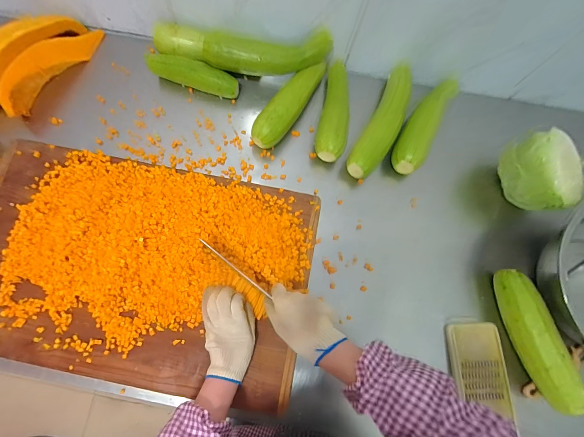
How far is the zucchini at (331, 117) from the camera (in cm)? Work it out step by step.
Edges: (341, 60), (323, 162)
Real size ≈ 22.1 cm
Apparent size = √((341 − 323)² + (162 − 60)²) = 104 px
Focal length ≈ 280 px
Distance = focal length × real size / apparent size = 280 × 22.1 / 104 = 59.5 cm
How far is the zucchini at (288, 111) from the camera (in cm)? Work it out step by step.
Edges: (324, 61), (256, 145)
Real size ≈ 24.1 cm
Apparent size = √((324 − 256)² + (145 − 61)²) = 108 px
Distance = focal length × real size / apparent size = 280 × 24.1 / 108 = 62.5 cm
